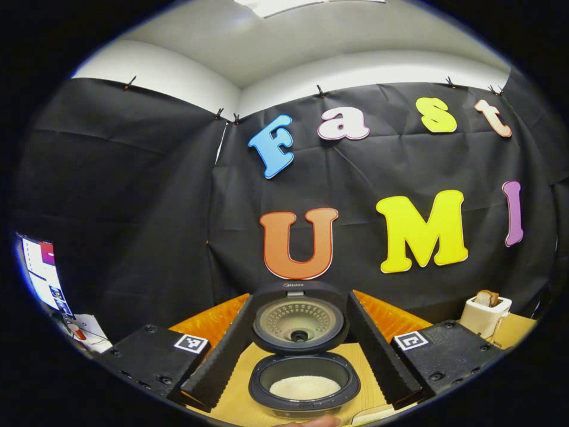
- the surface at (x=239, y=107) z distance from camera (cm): 136.7
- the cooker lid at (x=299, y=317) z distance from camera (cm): 32.1
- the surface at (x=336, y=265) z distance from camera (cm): 60.2
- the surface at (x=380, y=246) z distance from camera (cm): 55.3
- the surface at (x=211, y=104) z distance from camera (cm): 123.3
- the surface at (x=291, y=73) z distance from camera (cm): 123.2
